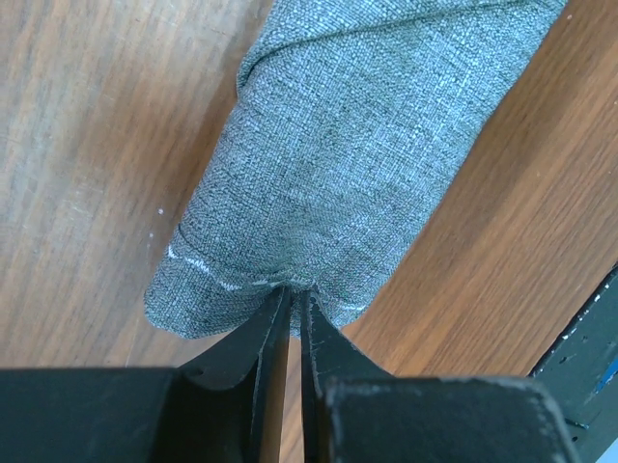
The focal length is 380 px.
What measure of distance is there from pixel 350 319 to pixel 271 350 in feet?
0.195

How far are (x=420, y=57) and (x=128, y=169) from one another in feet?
0.329

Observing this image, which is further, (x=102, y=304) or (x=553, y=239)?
(x=553, y=239)

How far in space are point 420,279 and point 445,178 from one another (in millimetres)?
68

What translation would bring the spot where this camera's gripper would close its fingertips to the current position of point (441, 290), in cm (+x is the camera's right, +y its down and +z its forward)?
(7.2, 0.4, 4.1)

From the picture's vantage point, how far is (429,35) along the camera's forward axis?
107mm

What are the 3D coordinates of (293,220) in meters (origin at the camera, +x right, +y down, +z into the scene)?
(-0.007, -0.004, 0.118)

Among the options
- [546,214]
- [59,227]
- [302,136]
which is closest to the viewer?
[302,136]

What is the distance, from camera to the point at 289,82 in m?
0.102

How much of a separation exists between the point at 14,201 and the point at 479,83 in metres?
0.153

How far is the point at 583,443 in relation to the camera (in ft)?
0.894

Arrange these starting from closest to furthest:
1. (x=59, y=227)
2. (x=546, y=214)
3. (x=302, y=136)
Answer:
(x=302, y=136) → (x=59, y=227) → (x=546, y=214)

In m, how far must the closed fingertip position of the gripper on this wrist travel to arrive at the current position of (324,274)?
0.023

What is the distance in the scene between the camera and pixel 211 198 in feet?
0.364

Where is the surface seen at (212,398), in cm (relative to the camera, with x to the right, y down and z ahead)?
(-1.2, 1.8, 4.2)

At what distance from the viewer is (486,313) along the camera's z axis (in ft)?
0.672

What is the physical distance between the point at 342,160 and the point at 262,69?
3.4cm

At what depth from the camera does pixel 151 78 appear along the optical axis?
11.9 cm

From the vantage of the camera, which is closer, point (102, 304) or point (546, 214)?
point (102, 304)

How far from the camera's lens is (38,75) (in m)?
0.110

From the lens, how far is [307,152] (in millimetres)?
110

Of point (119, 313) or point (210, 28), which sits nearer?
point (210, 28)

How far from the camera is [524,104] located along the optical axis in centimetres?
16.0

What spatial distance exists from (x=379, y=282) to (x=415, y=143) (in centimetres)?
5.0

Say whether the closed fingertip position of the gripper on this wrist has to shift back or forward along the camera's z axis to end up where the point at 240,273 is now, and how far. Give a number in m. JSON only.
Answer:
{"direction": "back", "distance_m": 0.029}

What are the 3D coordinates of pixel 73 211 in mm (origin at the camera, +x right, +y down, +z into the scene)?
(-83, -8, 128)

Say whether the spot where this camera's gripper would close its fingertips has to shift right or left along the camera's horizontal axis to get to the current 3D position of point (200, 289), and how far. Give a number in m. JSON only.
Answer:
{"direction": "left", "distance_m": 0.028}
